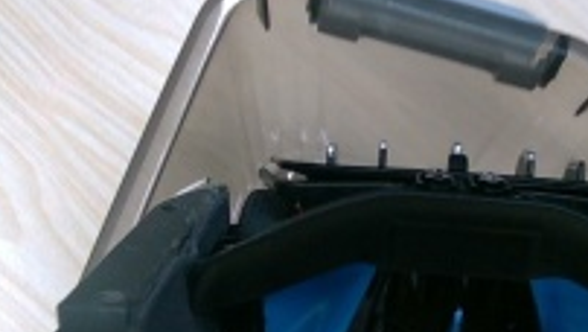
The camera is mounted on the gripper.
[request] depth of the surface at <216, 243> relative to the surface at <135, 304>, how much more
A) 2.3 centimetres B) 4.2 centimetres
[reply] A)
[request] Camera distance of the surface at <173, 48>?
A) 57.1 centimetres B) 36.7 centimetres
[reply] B)
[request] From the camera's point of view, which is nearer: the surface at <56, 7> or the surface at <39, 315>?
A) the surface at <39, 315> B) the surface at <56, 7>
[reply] A)
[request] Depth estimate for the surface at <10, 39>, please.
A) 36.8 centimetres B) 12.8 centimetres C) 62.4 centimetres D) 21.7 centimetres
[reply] A)
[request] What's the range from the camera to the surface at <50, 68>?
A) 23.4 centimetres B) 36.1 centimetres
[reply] B)
